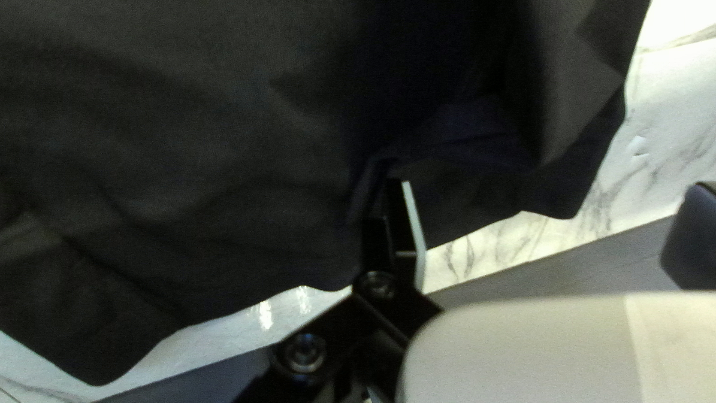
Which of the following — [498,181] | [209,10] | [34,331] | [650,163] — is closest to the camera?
[209,10]

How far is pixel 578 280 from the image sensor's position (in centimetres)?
34.9

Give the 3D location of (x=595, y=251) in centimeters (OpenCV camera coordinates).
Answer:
(17.7, 3.7, 35.1)

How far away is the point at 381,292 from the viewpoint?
10.1 centimetres

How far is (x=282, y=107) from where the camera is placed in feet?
0.51

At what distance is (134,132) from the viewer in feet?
0.47

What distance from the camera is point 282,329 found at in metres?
0.27

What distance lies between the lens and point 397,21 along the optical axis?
0.15 metres

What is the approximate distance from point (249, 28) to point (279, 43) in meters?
0.01

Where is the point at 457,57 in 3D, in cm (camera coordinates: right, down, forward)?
(3.6, -5.2, 16.7)

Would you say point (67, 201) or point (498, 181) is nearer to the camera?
point (67, 201)

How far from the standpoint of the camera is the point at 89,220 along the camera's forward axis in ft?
0.53

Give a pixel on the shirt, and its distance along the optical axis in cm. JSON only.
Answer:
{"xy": [230, 155], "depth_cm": 16.2}

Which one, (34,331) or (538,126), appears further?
(34,331)

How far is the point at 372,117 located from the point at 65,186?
0.351 ft

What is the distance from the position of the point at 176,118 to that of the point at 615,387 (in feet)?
0.44

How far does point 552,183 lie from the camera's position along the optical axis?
227mm

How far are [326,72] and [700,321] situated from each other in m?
0.12
